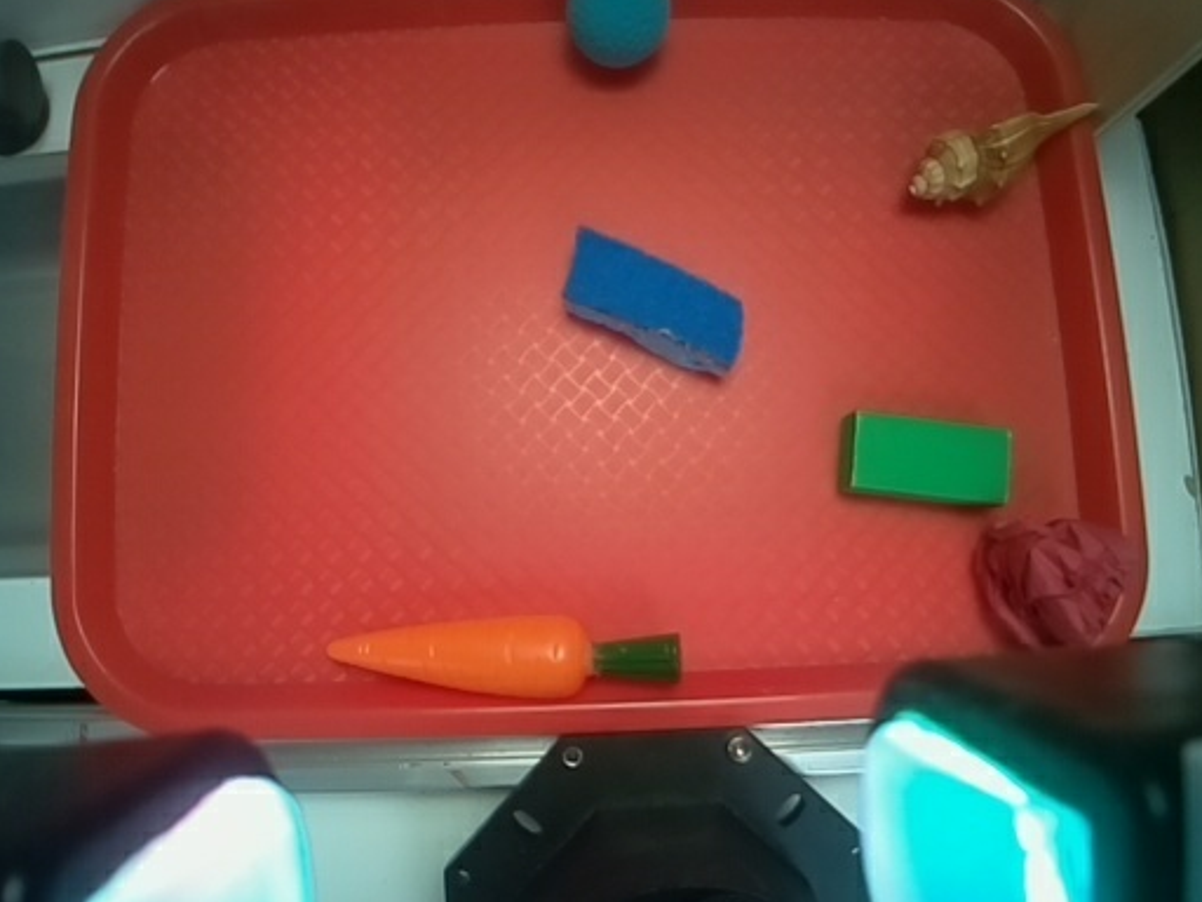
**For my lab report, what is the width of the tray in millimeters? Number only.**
247

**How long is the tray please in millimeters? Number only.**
388

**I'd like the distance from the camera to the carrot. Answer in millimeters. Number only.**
260

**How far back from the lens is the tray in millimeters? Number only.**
280

